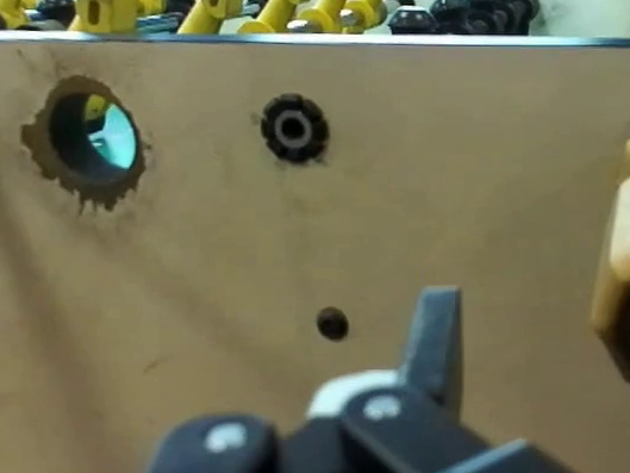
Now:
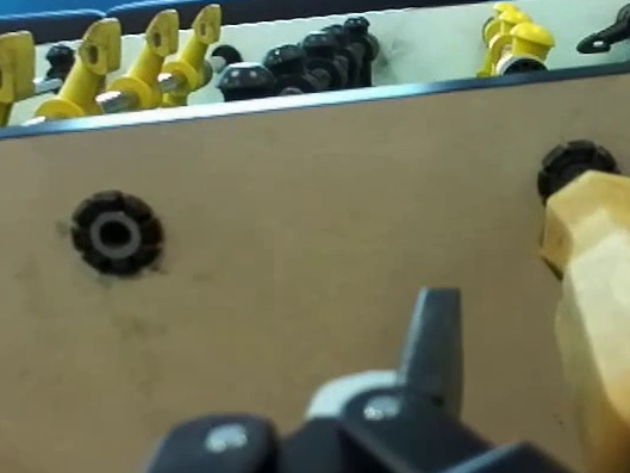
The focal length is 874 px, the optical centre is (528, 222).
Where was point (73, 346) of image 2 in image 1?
[250, 212]
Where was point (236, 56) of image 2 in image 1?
[409, 1]
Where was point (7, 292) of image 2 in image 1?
[208, 163]
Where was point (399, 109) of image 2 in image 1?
[523, 55]
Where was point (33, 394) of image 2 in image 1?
[217, 246]
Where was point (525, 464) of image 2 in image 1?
on the gripper
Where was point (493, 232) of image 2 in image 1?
[589, 170]
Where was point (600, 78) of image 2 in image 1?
out of view
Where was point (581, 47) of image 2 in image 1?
out of view
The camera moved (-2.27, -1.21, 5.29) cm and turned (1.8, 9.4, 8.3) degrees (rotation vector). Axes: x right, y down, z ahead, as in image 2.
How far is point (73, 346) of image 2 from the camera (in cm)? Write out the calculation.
In image 1: (250, 212)
Lens distortion: small
Corrected for the turn = (250, 212) rotated by (-1.8, -9.4, -8.3) degrees = (86, 294)
Parallax in y = 294 − 346 = -52 px
Pixels from centre = 294 − 222 = 72 px
Depth = (focal length × move down − pixels from centre × move ahead) ÷ parallax = (874 × (-1.21) − 72 × 5.29) ÷ (-52) = (-1057.54 − 380.88) ÷ (-52) = -1438.42 ÷ (-52) = 27.7 cm
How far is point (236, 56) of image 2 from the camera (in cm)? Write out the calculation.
In image 1: (409, 1)
Lens distortion: small
Corrected for the turn = (409, 1) rotated by (-1.8, -9.4, -8.3) degrees = (230, 52)
Parallax in x = 230 − 236 = -6 px, too small to triangulate
Estimated depth ≈ 80.2 cm
